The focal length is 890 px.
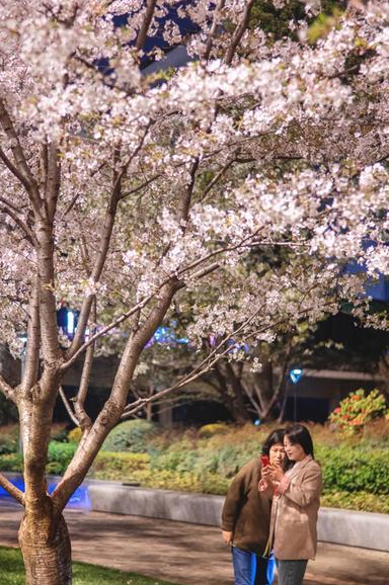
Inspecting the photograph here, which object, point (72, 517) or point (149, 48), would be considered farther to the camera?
point (72, 517)

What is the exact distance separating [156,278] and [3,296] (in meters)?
2.64

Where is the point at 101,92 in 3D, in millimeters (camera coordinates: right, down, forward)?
(-532, -1148, 5090)

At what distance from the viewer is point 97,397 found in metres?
43.1

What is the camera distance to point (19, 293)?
8.85 meters

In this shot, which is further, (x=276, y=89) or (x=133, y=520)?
(x=133, y=520)

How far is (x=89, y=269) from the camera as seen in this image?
26.4 feet

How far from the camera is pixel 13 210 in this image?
646 cm

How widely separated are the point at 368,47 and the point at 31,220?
10.7 feet

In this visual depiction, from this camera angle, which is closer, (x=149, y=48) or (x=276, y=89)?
(x=276, y=89)

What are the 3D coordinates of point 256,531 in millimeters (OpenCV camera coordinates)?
(508, 1963, 7407)

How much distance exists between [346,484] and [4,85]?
9.82 meters

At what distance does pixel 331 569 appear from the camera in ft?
37.4

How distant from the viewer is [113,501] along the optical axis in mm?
16912

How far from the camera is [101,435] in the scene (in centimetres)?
667

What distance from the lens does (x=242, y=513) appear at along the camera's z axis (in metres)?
7.48

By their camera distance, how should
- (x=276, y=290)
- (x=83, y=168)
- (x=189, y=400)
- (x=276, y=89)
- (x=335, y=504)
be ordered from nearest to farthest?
(x=276, y=89) < (x=83, y=168) < (x=276, y=290) < (x=335, y=504) < (x=189, y=400)

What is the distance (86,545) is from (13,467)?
37.3 feet

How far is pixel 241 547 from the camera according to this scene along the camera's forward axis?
7404 millimetres

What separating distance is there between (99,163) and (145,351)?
52.9 feet

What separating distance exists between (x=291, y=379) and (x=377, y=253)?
21464 millimetres

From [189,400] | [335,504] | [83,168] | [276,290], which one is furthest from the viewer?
[189,400]

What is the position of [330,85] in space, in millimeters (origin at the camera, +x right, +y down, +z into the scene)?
(800, -1218, 5275)
